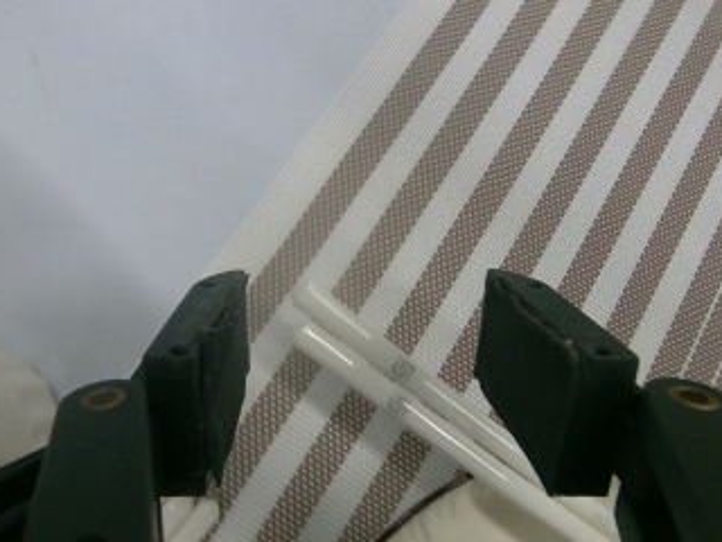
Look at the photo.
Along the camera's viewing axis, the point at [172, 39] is 164 millimeters out.
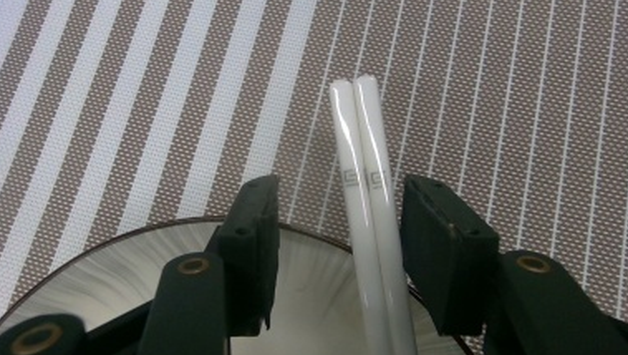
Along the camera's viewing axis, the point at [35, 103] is 160 millimeters out.
